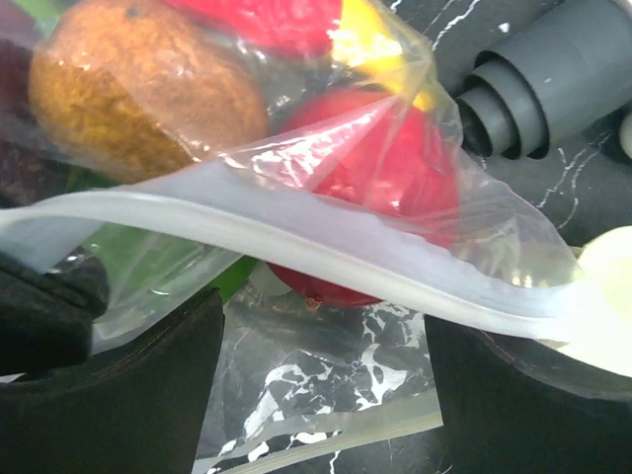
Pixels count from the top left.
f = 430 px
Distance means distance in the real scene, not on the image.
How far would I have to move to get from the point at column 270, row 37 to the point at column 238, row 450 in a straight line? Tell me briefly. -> Estimated: 210 millimeters.
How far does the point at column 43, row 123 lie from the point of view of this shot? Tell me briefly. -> Roughly 104 millimeters.
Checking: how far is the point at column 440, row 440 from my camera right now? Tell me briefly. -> Roughly 227 millimeters from the viewpoint.
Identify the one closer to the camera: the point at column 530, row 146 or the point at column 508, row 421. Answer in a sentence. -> The point at column 508, row 421 is closer to the camera.
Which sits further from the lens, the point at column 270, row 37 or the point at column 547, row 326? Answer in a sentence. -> The more distant is the point at column 270, row 37.
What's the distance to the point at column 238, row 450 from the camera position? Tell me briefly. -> Somewhere near 234 millimeters.
